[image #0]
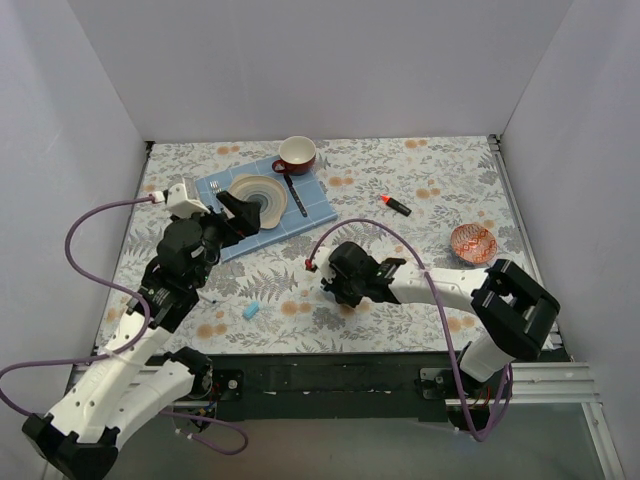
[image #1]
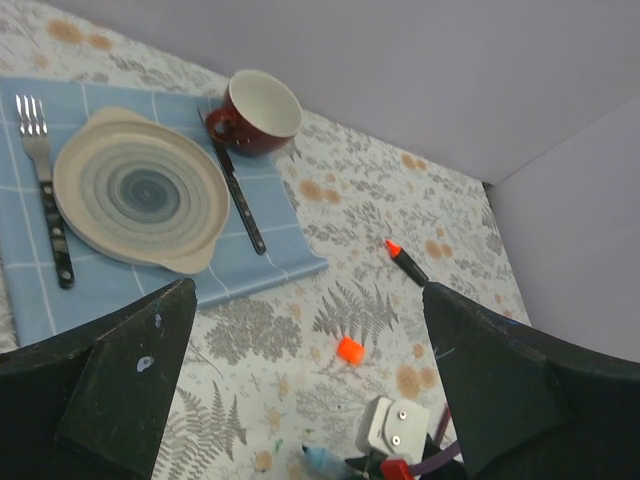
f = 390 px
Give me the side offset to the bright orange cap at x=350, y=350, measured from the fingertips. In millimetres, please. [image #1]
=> Looks like 49 millimetres right.
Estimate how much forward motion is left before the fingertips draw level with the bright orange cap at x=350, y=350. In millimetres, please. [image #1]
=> 134 millimetres or so.
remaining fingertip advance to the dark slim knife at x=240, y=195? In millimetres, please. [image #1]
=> Roughly 301 millimetres ahead of the tips.
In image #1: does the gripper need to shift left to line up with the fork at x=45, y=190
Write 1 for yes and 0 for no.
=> 1
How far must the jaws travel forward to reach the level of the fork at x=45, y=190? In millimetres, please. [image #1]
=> 206 millimetres or so.
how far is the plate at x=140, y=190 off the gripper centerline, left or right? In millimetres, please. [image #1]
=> 195 millimetres left, roughly.
